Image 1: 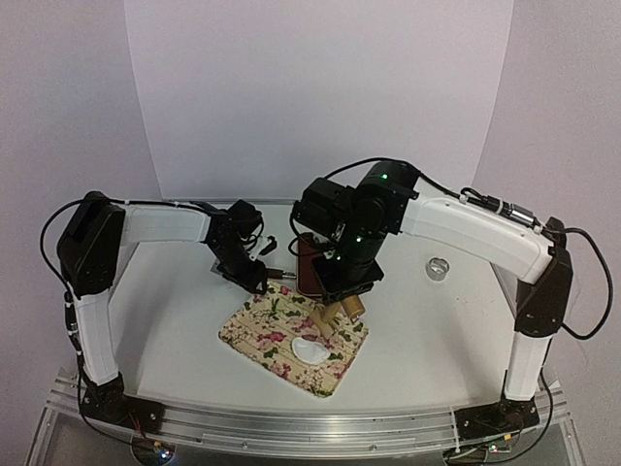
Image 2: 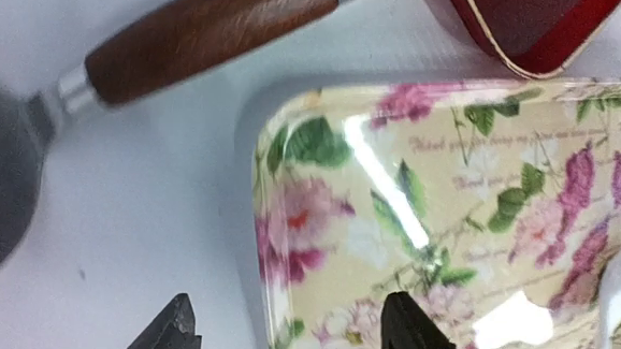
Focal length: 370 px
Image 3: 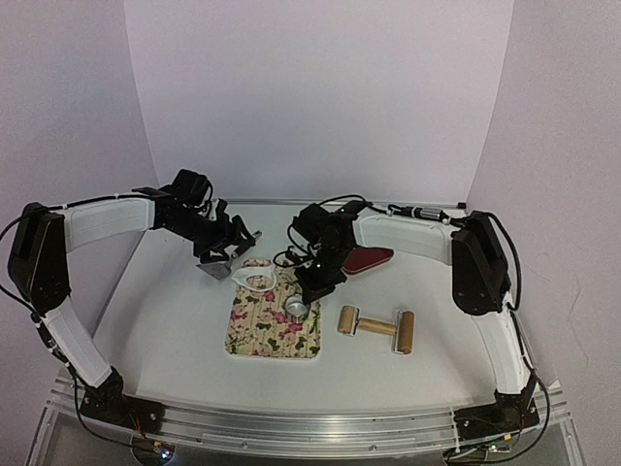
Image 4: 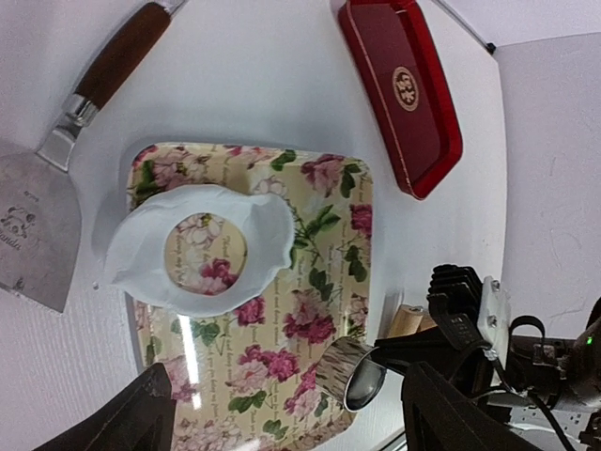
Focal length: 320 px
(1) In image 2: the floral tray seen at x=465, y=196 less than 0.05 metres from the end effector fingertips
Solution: no
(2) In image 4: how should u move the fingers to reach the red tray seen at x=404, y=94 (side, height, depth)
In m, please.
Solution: right by 0.131; up by 0.074; forward by 0.313
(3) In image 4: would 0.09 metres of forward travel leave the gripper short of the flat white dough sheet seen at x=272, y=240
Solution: yes
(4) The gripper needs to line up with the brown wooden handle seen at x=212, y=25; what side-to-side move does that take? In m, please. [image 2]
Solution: left by 0.023
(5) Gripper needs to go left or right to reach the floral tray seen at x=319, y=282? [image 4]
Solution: right
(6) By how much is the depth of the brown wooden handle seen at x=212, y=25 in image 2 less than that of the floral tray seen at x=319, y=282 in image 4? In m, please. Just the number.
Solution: 0.182
